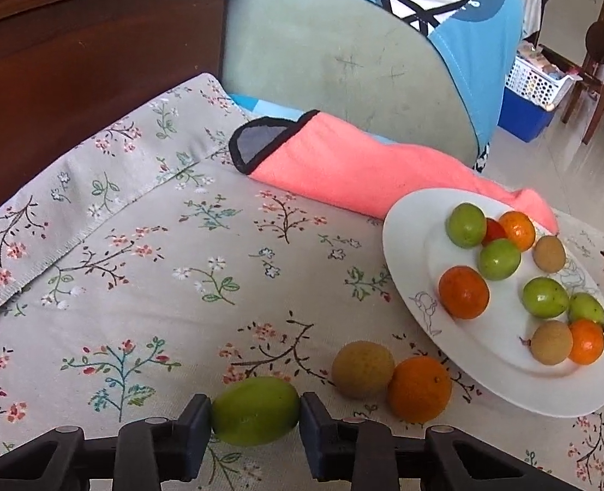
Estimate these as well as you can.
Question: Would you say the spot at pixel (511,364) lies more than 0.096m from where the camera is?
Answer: yep

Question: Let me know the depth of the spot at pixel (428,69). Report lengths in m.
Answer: approx. 0.387m

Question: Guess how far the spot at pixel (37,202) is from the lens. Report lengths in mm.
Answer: approx. 212mm

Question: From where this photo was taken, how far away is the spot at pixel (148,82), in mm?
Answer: approx. 322mm

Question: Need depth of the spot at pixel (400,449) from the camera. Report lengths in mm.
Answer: approx. 90mm

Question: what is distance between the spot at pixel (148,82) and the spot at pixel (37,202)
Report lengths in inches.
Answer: approx. 6.5in

